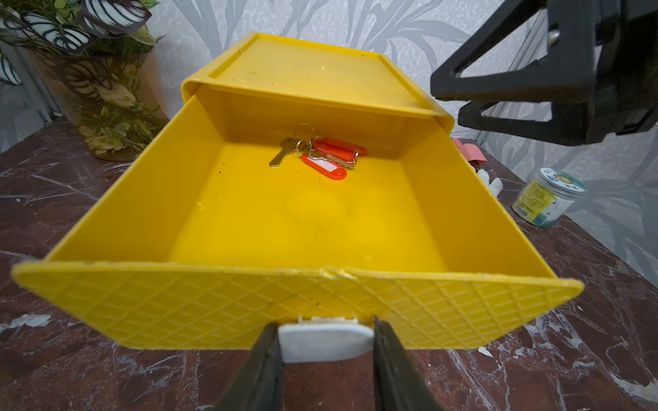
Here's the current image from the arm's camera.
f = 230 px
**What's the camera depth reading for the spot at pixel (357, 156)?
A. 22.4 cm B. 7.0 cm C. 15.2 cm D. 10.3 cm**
A. 22.4 cm

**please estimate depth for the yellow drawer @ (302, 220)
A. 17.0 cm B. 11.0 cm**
A. 17.0 cm

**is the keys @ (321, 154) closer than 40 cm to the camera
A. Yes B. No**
A. Yes

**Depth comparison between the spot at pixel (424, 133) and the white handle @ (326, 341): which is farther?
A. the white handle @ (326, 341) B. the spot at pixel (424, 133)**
B. the spot at pixel (424, 133)

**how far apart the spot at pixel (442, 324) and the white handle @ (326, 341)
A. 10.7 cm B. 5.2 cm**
B. 5.2 cm

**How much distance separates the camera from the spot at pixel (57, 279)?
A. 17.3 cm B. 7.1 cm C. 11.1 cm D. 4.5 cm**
B. 7.1 cm

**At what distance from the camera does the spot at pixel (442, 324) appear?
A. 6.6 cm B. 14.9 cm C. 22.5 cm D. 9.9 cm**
D. 9.9 cm

